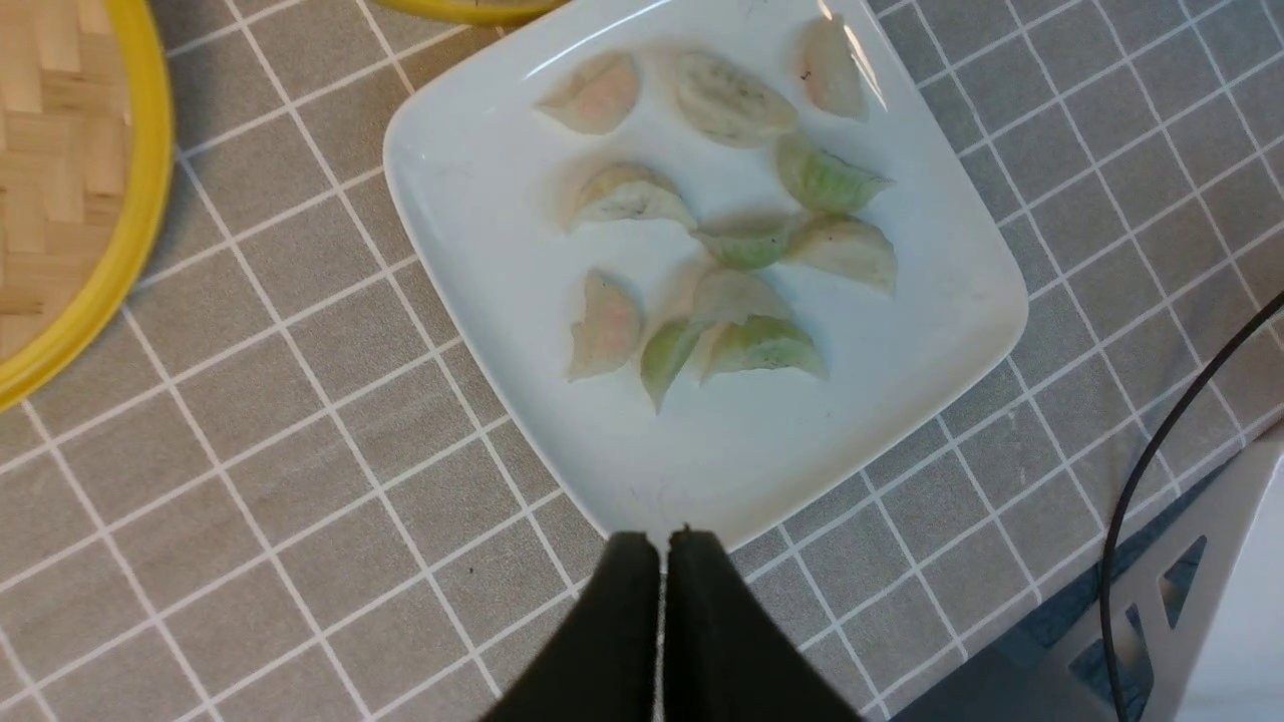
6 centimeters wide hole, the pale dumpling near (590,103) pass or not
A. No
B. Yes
B
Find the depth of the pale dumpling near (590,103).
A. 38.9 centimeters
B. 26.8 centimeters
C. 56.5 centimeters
A
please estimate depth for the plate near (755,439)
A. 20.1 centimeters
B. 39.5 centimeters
B
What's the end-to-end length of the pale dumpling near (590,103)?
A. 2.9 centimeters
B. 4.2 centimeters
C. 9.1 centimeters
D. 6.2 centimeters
B
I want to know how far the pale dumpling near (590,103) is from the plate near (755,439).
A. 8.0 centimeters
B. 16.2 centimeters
B
